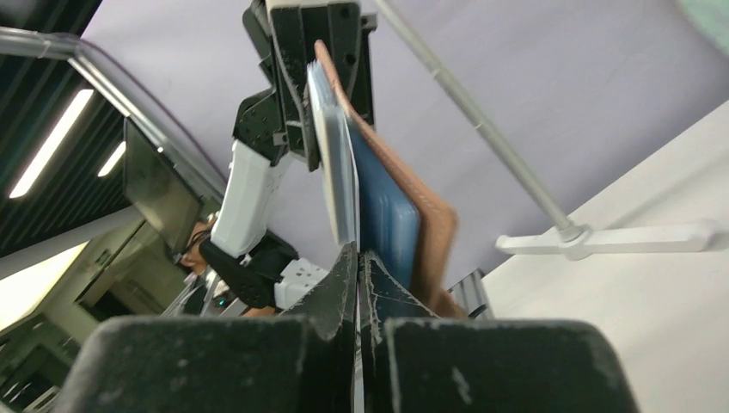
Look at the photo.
**Question:** What's the range from the camera to the point at (353, 176)? I need it in cm.
**Answer:** 13.4 cm

**Question:** What's the range from the camera to the point at (622, 123)? I need it in cm.
**Answer:** 66.0 cm

**Question:** What's the range from the camera to the point at (253, 340)? I need it in cm.
**Answer:** 3.3 cm

